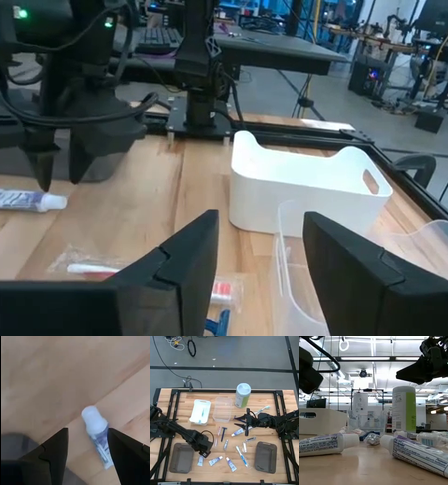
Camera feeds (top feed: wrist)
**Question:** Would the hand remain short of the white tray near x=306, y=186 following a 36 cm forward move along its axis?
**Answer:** nope

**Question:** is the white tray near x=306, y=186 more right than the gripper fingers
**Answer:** yep

